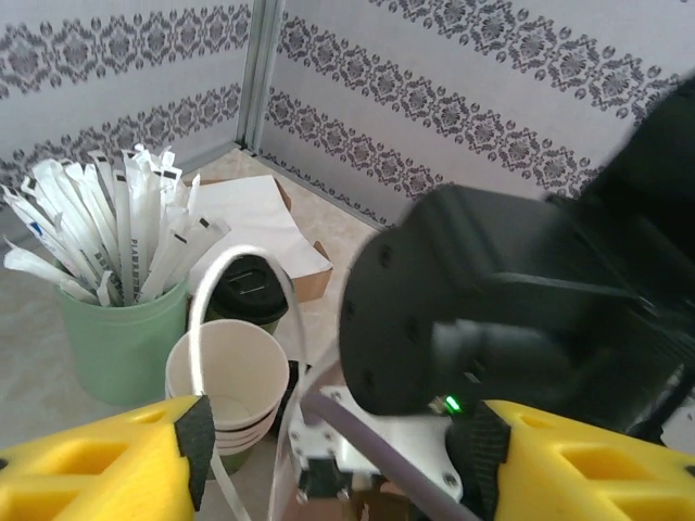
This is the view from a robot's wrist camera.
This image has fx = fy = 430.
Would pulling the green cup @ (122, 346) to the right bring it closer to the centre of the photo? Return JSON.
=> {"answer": "yes"}
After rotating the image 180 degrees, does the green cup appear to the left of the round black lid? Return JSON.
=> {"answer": "no"}
